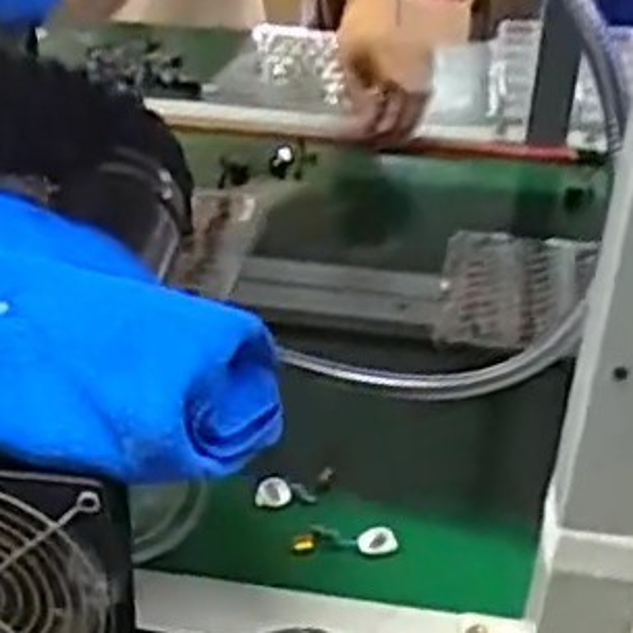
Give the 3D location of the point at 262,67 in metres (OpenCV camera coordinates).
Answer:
(-0.060, -0.267, 1.355)

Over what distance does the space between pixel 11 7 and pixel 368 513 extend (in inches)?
30.02

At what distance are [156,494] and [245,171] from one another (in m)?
0.57

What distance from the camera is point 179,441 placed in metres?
0.47

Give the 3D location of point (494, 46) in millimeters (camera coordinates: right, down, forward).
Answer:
(209, -315, 1498)

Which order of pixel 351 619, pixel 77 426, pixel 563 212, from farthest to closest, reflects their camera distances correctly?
pixel 563 212 → pixel 351 619 → pixel 77 426

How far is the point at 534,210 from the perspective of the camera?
3.656 feet

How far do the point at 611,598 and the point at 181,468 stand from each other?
0.637 ft

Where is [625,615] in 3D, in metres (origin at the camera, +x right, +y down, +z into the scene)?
(0.133, 0.128, 0.517)

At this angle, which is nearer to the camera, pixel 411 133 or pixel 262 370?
pixel 262 370

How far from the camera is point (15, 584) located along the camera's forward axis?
1.566ft

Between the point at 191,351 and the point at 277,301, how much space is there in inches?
15.96

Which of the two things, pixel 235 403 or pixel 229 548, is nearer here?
pixel 235 403

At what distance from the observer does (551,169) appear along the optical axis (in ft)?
3.96

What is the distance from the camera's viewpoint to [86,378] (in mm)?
460

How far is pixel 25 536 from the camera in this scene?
472 mm

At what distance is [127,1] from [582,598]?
2.991ft

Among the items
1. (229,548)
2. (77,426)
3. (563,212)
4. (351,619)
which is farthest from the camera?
(563,212)

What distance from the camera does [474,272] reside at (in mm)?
952

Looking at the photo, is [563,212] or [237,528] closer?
[237,528]

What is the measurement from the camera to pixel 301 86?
133.8 centimetres

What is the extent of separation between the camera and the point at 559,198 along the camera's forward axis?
3.614 ft

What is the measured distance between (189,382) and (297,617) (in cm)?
16.6
